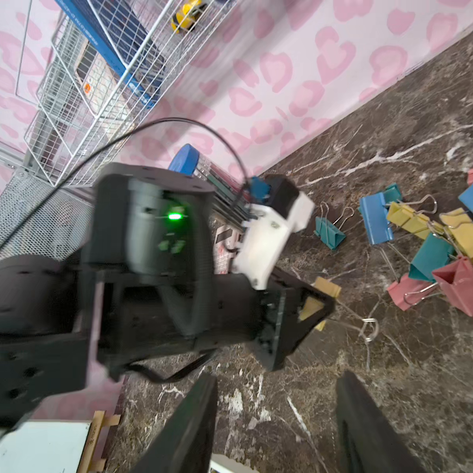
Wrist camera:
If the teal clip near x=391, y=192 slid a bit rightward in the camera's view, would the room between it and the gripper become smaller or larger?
larger
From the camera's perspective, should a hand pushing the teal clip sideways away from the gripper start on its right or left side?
left
